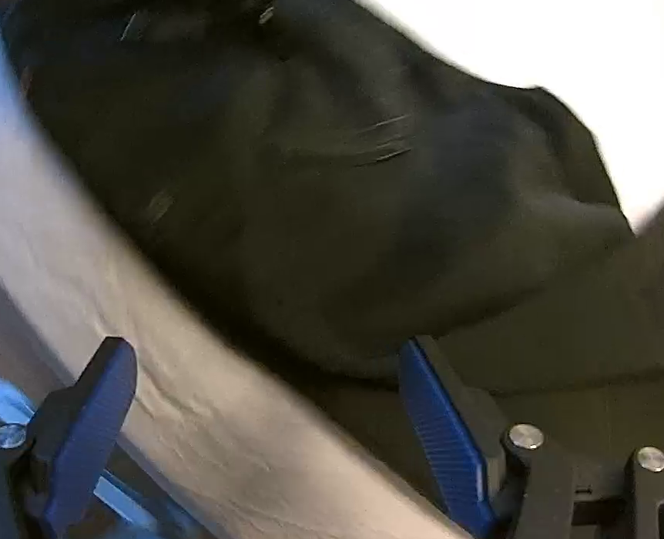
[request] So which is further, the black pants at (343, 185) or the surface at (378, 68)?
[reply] I'd go with the surface at (378, 68).
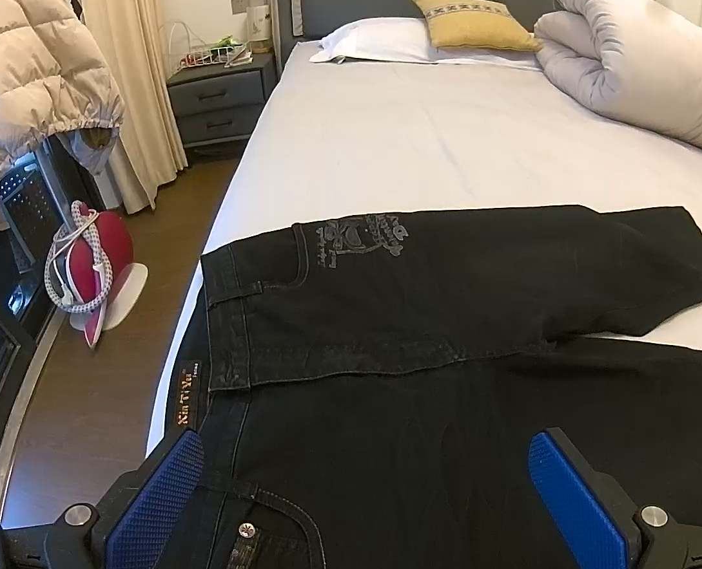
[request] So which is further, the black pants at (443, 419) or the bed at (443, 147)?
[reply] I'd go with the bed.
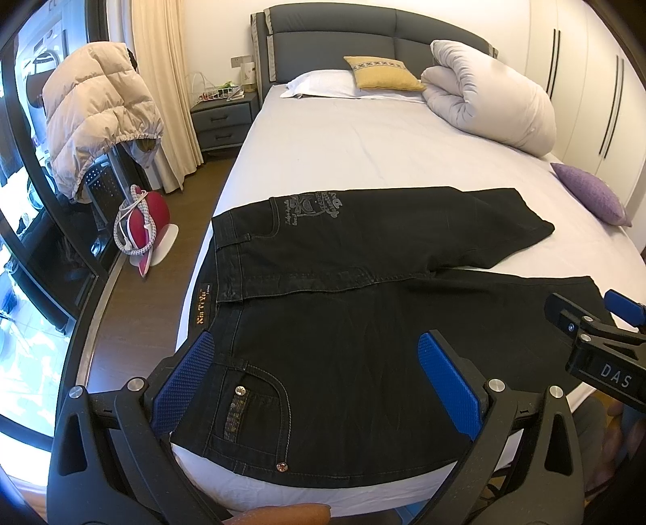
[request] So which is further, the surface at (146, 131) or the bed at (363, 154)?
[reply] I'd go with the surface at (146, 131).
